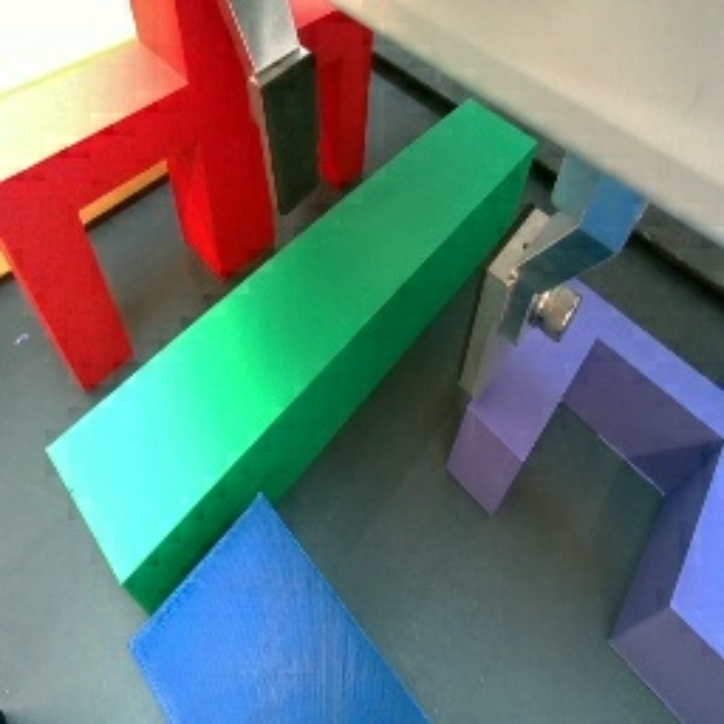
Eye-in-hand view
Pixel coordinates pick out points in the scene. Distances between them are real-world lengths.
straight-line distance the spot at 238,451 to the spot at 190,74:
91mm
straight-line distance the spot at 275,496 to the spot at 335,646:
55mm
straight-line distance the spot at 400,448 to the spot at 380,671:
73mm
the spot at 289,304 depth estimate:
140mm
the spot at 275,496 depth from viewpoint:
144mm
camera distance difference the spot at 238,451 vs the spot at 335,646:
20mm
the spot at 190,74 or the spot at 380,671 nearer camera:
the spot at 380,671
